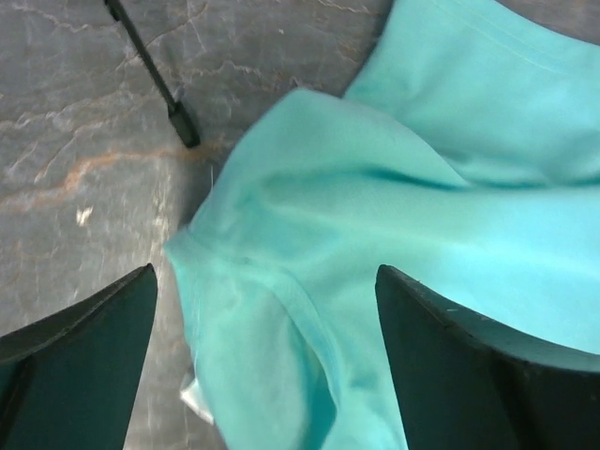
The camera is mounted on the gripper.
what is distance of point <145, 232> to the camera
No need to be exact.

8 inches

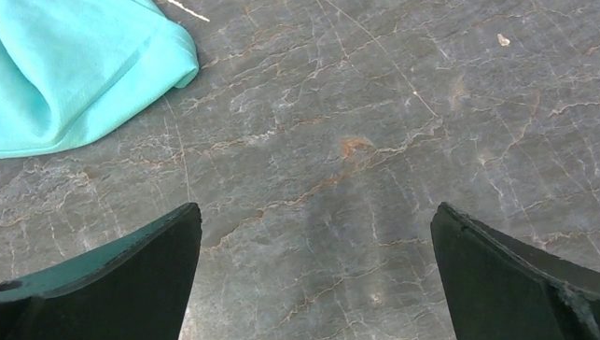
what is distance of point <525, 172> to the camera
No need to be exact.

9 inches

